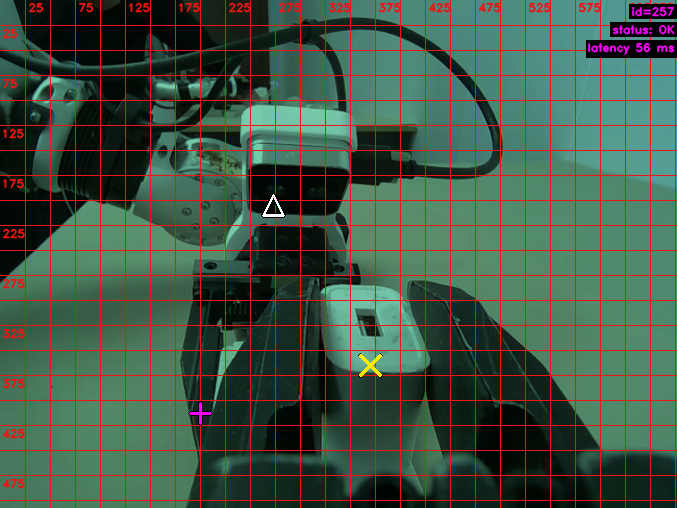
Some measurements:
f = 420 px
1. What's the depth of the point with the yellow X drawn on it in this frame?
The camera is 78 millimeters from the point with the yellow X drawn on it.
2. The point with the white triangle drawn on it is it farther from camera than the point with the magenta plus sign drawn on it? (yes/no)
Yes.
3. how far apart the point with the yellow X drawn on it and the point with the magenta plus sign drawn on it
roughly 91 millimeters
